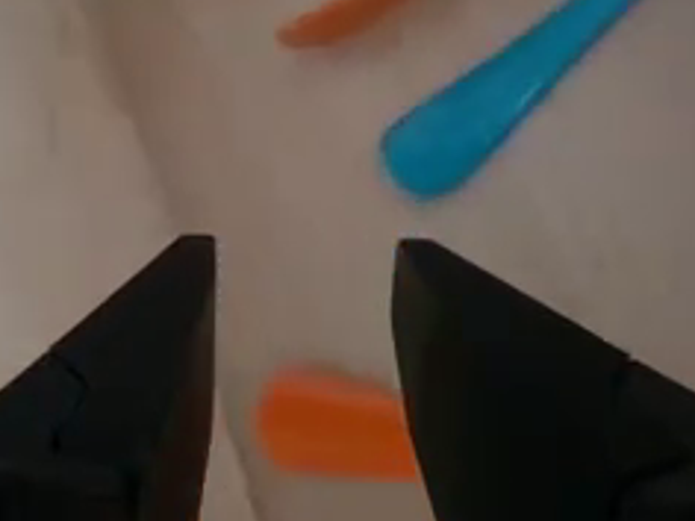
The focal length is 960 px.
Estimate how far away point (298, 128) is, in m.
0.213
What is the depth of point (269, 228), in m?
0.211
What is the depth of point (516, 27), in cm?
19.9
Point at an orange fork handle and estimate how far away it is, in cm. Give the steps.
Position in the image: (331, 428)
Endpoints: (332, 474), (339, 372)
Apparent size = sqrt((339 - 332)^2 + (474 - 372)^2) = 102 px
Real size: about 2.1 cm
Depth = focal length * real size / apparent size = 960 * 2.1 / 102 = 19.8 cm
